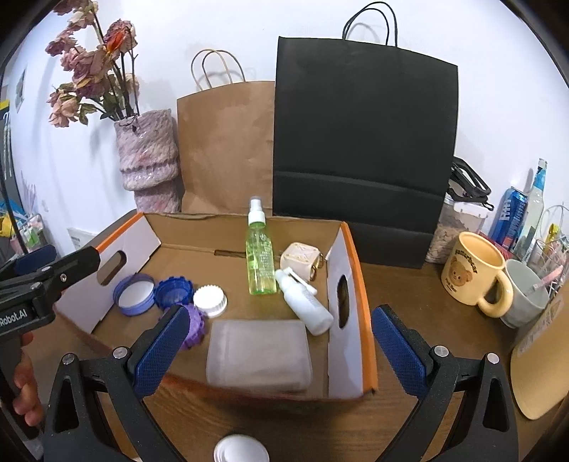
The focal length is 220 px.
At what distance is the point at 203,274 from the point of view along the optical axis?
0.961 ft

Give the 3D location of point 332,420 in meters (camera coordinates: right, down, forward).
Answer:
(0.043, 0.153, 0.135)

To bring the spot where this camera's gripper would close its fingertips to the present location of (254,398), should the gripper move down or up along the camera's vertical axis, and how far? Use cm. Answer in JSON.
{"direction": "down", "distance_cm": 6.2}

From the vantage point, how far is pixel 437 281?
0.903 feet

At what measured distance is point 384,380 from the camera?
6.43 inches

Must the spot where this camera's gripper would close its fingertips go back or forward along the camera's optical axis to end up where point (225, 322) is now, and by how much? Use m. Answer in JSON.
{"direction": "forward", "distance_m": 0.051}

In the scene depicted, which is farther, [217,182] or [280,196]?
[217,182]

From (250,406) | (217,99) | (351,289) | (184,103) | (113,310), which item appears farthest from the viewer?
(184,103)

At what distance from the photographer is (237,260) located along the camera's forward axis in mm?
320

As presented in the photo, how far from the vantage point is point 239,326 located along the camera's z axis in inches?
6.97

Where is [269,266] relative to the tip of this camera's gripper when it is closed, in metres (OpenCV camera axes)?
(-0.015, -0.007, 0.122)

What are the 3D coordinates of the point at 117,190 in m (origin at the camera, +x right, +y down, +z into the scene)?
(-0.498, -0.154, 0.516)

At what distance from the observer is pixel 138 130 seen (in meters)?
0.288

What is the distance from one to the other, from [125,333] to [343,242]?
11.31 inches

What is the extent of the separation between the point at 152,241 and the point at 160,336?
11.94 inches

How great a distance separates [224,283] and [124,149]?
12.17 inches

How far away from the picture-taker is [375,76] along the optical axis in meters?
0.194

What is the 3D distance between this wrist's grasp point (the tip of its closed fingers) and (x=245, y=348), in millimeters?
67

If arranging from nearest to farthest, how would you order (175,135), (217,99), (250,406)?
(250,406) → (217,99) → (175,135)

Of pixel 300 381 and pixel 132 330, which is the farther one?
pixel 132 330

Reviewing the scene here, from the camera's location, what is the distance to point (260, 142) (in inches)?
12.41

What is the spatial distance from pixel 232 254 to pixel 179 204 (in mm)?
203

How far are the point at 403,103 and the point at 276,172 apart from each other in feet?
0.647

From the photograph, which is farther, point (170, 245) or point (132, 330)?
point (170, 245)

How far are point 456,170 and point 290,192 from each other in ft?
0.831

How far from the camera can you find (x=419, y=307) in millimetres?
237

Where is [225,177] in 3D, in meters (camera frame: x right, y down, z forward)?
(-0.094, -0.106, 0.349)
